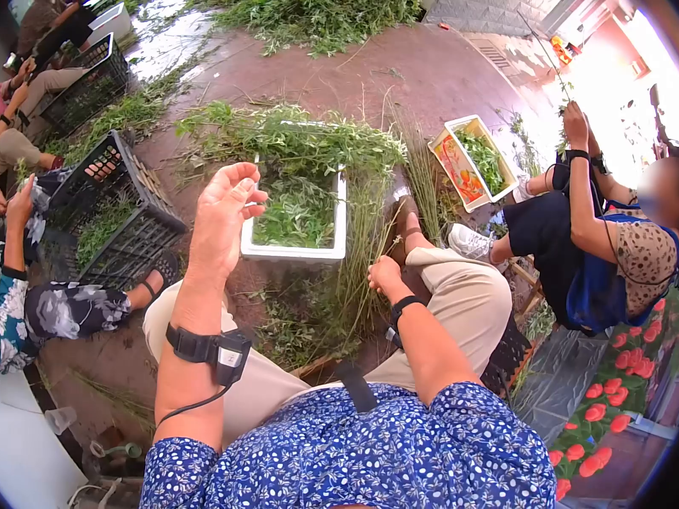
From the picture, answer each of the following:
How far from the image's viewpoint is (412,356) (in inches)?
15.62

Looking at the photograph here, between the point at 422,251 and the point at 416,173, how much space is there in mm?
396

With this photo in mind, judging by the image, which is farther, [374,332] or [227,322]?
[374,332]

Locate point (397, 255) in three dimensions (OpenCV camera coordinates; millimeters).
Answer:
(183, 3, 806)

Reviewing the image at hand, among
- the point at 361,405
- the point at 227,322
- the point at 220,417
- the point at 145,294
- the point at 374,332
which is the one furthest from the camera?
the point at 374,332

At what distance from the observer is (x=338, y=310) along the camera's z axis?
0.76 metres

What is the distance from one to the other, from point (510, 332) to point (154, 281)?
1050 mm

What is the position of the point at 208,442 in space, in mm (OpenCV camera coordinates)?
(-159, 238, 233)

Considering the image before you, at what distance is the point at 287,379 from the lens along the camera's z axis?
401 mm

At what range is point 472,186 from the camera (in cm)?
88.2

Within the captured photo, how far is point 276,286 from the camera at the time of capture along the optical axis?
0.77 m

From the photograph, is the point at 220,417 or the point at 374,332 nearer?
the point at 220,417

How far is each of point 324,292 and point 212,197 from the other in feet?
1.90

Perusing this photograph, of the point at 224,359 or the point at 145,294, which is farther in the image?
the point at 145,294

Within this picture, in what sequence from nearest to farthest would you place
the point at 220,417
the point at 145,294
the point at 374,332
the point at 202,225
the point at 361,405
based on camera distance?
the point at 202,225
the point at 220,417
the point at 361,405
the point at 145,294
the point at 374,332

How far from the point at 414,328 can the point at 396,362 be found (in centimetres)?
10.1

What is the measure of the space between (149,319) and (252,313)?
48.2cm

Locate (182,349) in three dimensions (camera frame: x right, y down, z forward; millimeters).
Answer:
(-176, 109, 242)

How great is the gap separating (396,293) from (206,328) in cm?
36.7

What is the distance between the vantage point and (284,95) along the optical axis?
34.41 inches

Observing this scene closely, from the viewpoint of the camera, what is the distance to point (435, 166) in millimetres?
918

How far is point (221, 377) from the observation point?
0.27 meters

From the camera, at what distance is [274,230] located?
0.66m
